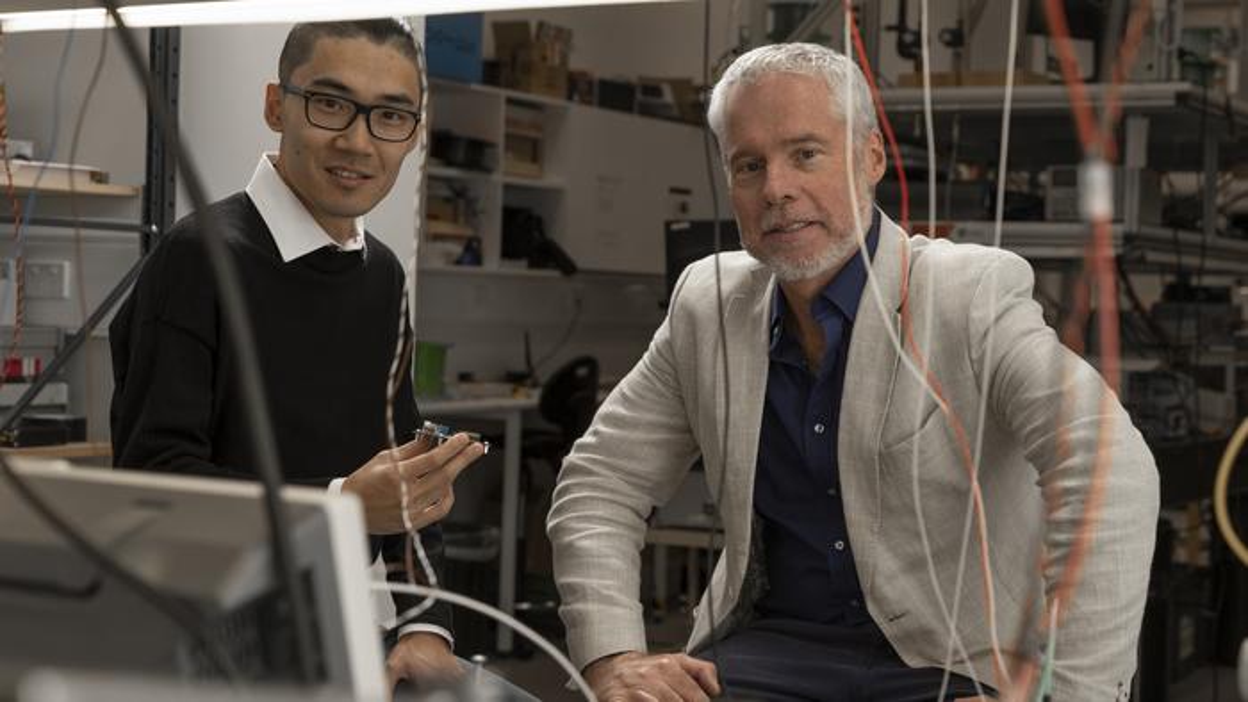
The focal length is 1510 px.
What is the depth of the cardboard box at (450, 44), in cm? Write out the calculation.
Opposite edges: (454, 14), (454, 81)
Physical size ≈ 24.8 cm
Size in the image = 81 − 14 = 67 px
Depth = focal length × physical size / size in the image = 1510 × 24.8 / 67 = 558.9 cm
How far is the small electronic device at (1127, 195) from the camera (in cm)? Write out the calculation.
Opposite edges: (1044, 191), (1162, 196)
Physical size ≈ 28.0 cm
Size in the image = √((1162 − 1044)² + (196 − 191)²) = 118 px
Depth = focal length × physical size / size in the image = 1510 × 28.0 / 118 = 358.3 cm
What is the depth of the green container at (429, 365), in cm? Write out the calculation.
Opposite edges: (432, 341), (427, 397)
Physical size ≈ 19.1 cm
Size in the image = √((432 − 427)² + (397 − 341)²) = 56 px
Depth = focal length × physical size / size in the image = 1510 × 19.1 / 56 = 515.0 cm
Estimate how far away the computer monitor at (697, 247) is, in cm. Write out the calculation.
Opposite edges: (669, 220), (670, 297)
Physical size ≈ 21.9 cm
Size in the image = √((670 − 669)² + (297 − 220)²) = 77 px
Depth = focal length × physical size / size in the image = 1510 × 21.9 / 77 = 429.5 cm
